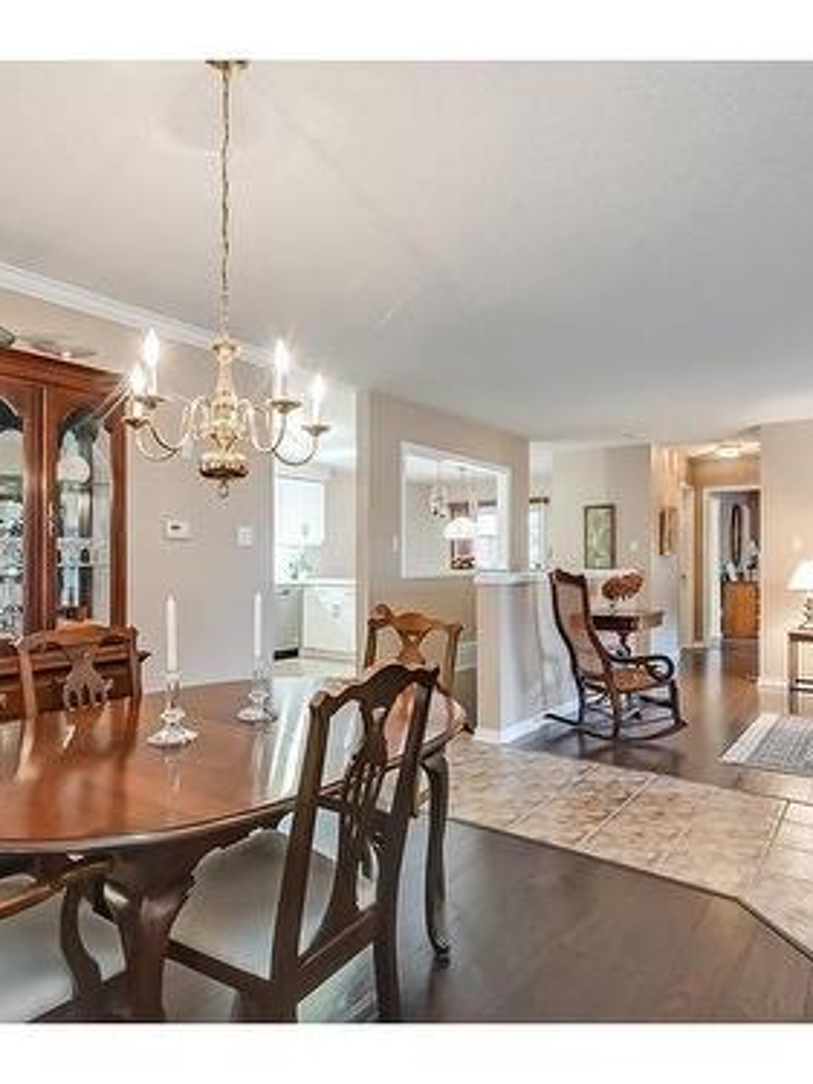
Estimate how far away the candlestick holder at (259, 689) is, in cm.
213.2
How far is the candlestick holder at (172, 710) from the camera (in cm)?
185.6
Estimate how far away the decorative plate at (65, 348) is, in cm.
294.3
